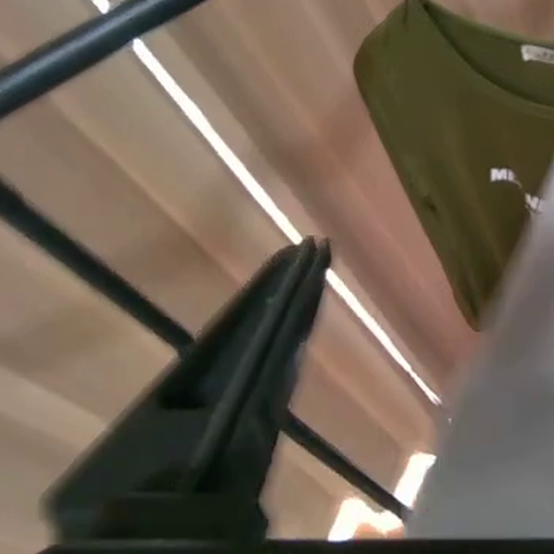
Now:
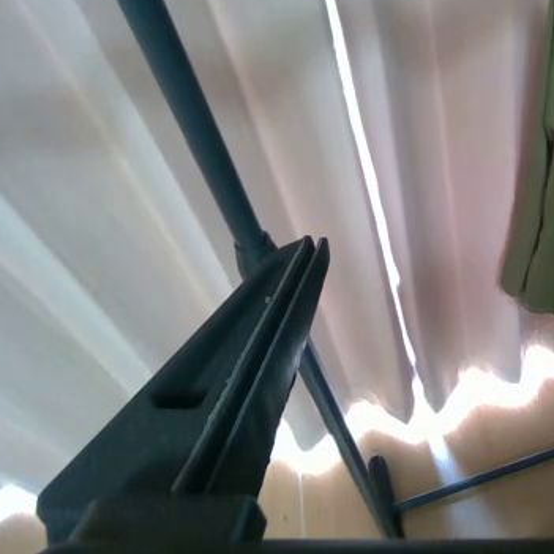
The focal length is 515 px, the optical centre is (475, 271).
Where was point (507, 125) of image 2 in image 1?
[408, 199]
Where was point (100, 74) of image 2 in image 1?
[91, 294]
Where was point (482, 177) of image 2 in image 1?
[410, 245]
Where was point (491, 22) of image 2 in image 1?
[354, 135]
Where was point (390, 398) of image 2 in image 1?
[431, 449]
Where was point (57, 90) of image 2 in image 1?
[67, 317]
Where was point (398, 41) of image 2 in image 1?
[290, 180]
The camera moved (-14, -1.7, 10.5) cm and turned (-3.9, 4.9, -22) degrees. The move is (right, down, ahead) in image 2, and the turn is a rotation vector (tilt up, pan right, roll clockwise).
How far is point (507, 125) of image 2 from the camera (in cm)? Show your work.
Same point in image 1: (408, 199)
Lens distortion: small
With the camera's turn undone = (408, 199) rotated by (3.9, -4.9, 22) degrees = (402, 134)
Disparity in x = 402 - 507 = -105 px
Pixels from centre = 402 - 475 = -73 px
Depth = (focal length * move right - pixels from centre * move ahead) / disparity = (515 * (-14) - (-73) * 10.5) / (-105) = (-7210 - (-766.5)) / (-105) = -6443.5 / (-105) = 61.4 cm
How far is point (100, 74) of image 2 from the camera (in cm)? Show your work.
Same point in image 1: (91, 294)
Lens distortion: small
With the camera's turn undone = (91, 294) rotated by (3.9, -4.9, 22) degrees = (43, 94)
Disparity in x = 43 - 100 = -57 px
Pixels from centre = 43 - 475 = -432 px
Depth = (focal length * move right - pixels from centre * move ahead) / disparity = (515 * (-14) - (-432) * 10.5) / (-57) = (-7210 - (-4536)) / (-57) = -2674 / (-57) = 46.9 cm
